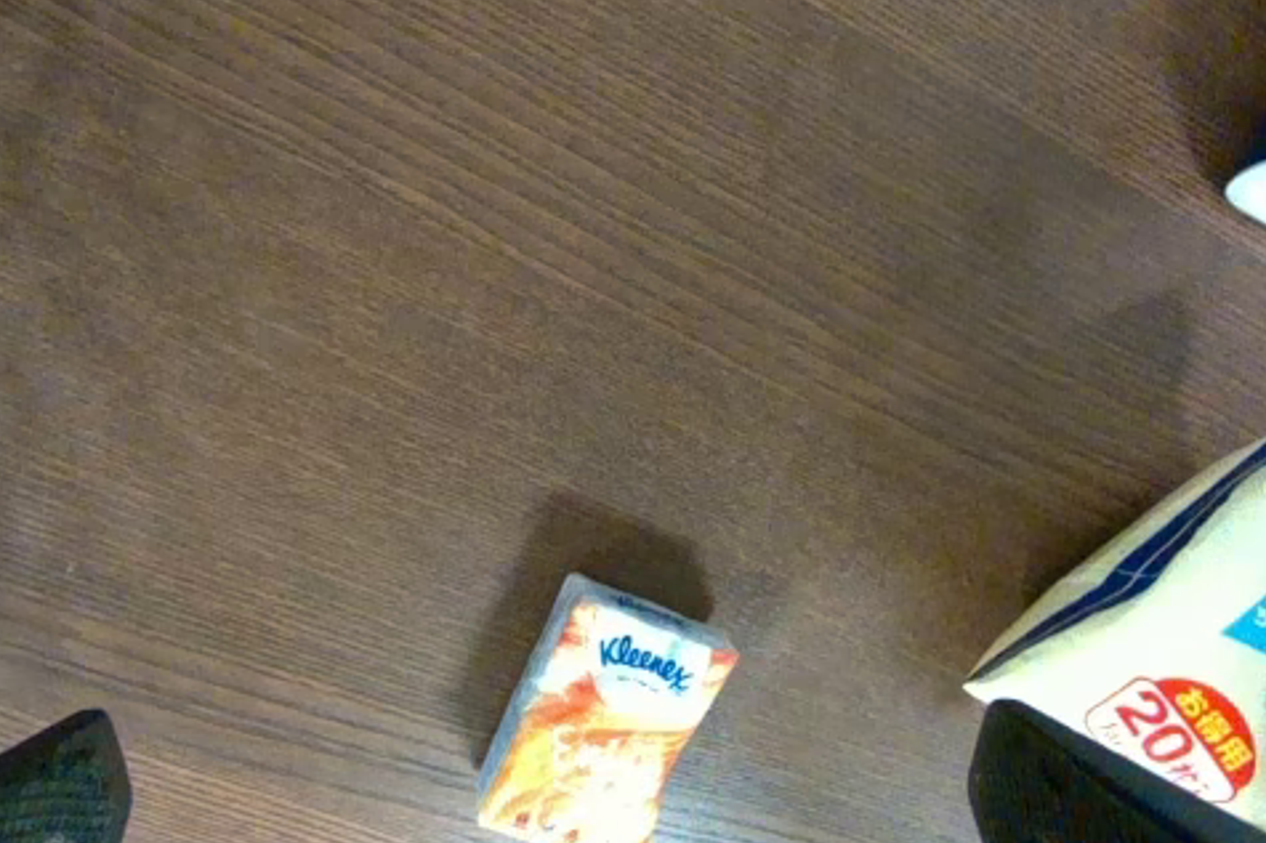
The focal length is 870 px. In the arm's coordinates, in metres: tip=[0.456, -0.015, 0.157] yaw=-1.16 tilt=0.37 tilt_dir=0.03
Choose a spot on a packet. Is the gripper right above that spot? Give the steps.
Packet: at (626, 671)
Spot straight below the gripper: (475, 497)
Gap right in the image ≈ 0.040 m
Gap up in the image ≈ -0.045 m
Image right, in the arm's axes = (cos(yaw), sin(yaw)) = (cos(-1.16), sin(-1.16)) = (0.399, -0.917)
Image up, in the arm's axes = (-sin(yaw), cos(yaw)) = (0.917, 0.399)
Move = gap right · image right + gap up · image up = 0.040 · (0.399, -0.917) + (-0.045) · (0.917, 0.399) = (-0.025, -0.055) m
Target = tip + move = (0.456, -0.015) + (-0.025, -0.055) = (0.431, -0.070) m
Distance to move = √((-0.025)² + (-0.055)²) = 0.060 m
Lined up (within 0.02 m)? 0.060 ≥ 0.02, so no
